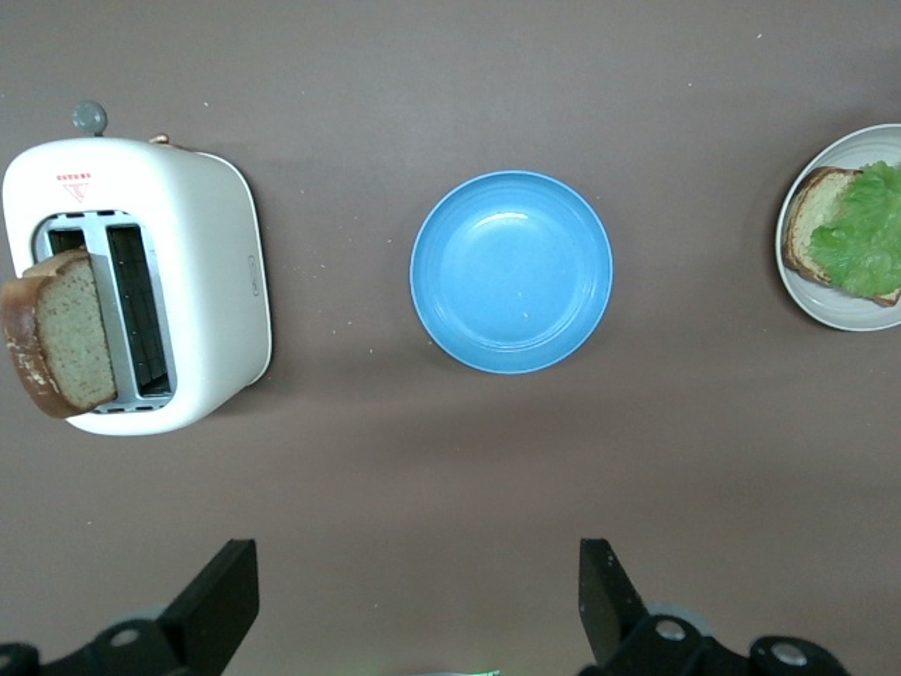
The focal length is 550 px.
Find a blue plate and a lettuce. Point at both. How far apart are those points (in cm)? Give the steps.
Blue plate: pixel (511, 266), depth ≈ 54.7 cm
Lettuce: pixel (855, 247), depth ≈ 51.9 cm
Offset in the image plane ≈ 32.8 cm
Depth offset = 54.7 − 51.9 = 2.8 cm
Total distance = √(offset in the image plane² + depth offset²) = √(32.8² + 2.8²) = 32.9 cm
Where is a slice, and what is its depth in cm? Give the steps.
Location: (54, 331)
Edges: (40, 263), (71, 415)
Apparent size = √((71 − 40)² + (415 − 263)²) = 155 px
Actual size ≈ 10.2 cm
Distance = focal length × actual size ÷ apparent size = 550 × 10.2 ÷ 155 = 36.2 cm
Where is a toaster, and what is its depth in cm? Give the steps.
Location: (161, 214)
Edges: (117, 138), (166, 429)
Apparent size = √((166 − 117)² + (429 − 138)²) = 295 px
Actual size ≈ 21.4 cm
Distance = focal length × actual size ÷ apparent size = 550 × 21.4 ÷ 295 = 39.9 cm
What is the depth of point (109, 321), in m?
0.401
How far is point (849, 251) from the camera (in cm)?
52.0
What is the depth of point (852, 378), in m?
0.585
